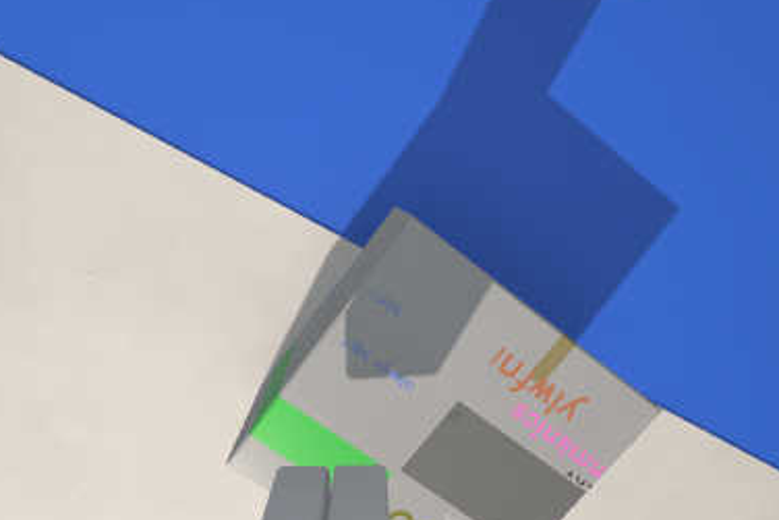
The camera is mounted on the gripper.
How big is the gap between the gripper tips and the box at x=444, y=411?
About 5 cm straight-line.
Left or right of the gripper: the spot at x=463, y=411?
right
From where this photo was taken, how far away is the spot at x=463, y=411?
Somewhere near 16 cm.
